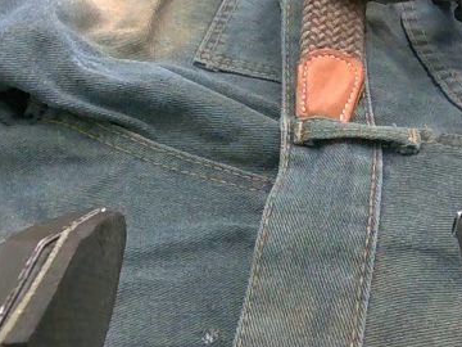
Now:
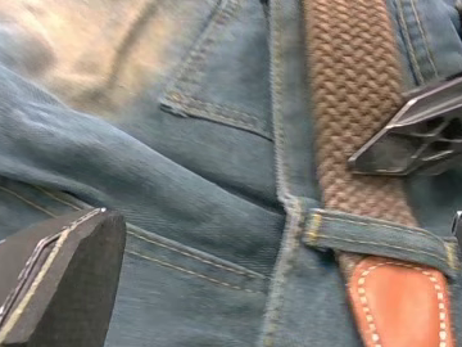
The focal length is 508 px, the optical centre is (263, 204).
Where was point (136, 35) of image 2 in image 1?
[167, 0]
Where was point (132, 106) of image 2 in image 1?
[169, 58]
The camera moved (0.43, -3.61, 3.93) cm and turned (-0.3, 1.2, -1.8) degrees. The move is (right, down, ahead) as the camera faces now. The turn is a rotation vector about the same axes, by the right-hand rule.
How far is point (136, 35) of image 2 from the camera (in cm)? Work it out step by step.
Match in image 1: (167, 0)
Lens distortion: small
Corrected for the turn = (167, 0) rotated by (0.3, -1.2, 1.8) degrees = (162, -7)
Shift in y = -7 - 35 = -42 px
Pixels from centre = -7 - 204 = -211 px
Depth = (focal length * move down - pixels from centre * move ahead) / shift = (508 * (-3.61) - (-211) * 3.93) / (-42) = (-1833.88 - (-829.23)) / (-42) = -1004.65 / (-42) = 23.9 cm
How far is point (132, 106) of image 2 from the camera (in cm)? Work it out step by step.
Match in image 1: (169, 58)
Lens distortion: small
Corrected for the turn = (169, 58) rotated by (0.3, -1.2, 1.8) degrees = (163, 51)
Shift in y = 51 - 106 = -55 px
Pixels from centre = 51 - 204 = -153 px
Depth = (focal length * move down - pixels from centre * move ahead) / shift = (508 * (-3.61) - (-153) * 3.93) / (-55) = (-1833.88 - (-601.29)) / (-55) = -1232.59 / (-55) = 22.4 cm
